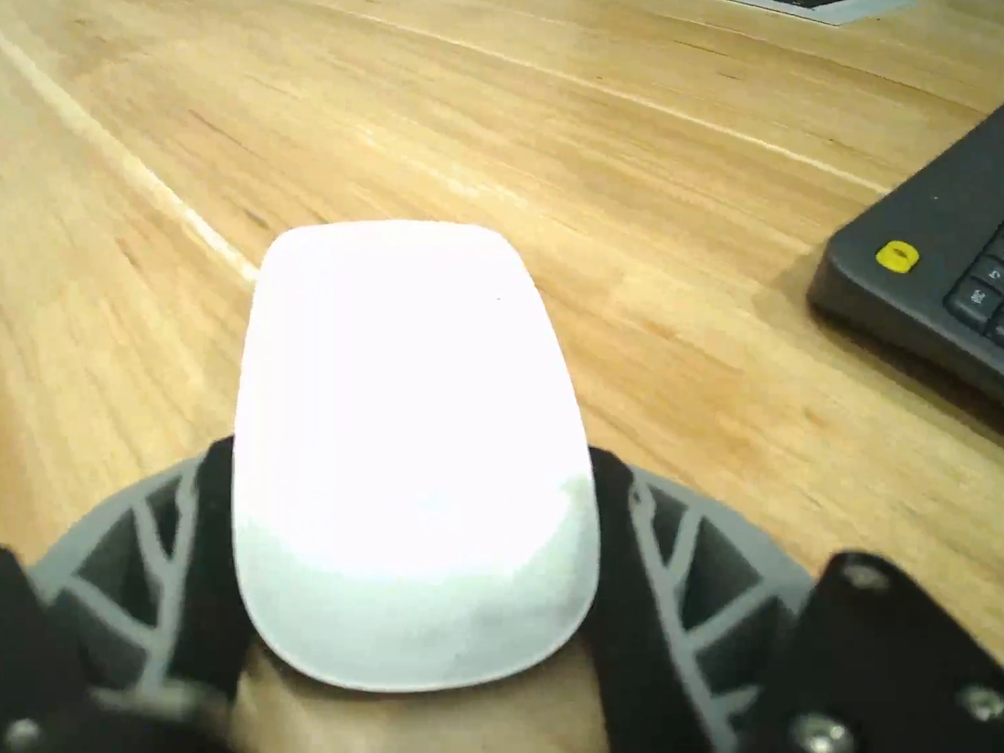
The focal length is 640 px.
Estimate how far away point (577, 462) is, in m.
0.107
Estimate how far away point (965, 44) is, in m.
0.430
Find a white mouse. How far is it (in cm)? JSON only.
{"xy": [413, 477], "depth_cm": 10.3}
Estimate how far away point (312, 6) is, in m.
0.450
